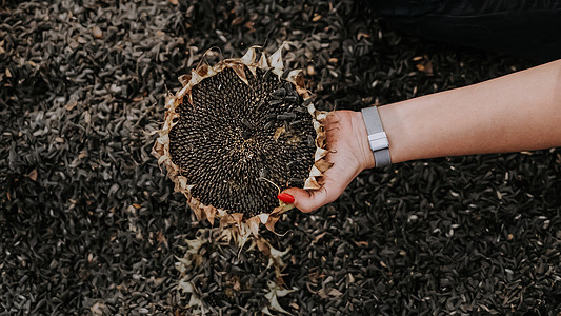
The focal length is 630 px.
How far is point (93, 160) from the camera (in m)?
0.713
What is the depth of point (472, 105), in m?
0.577
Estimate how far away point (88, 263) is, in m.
0.723
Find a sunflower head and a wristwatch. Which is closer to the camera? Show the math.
Sunflower head: pixel (241, 140), depth: about 55.0 cm
Wristwatch: pixel (377, 136), depth: about 60.8 cm
Comparison: 55.0 < 60.8
Answer: sunflower head
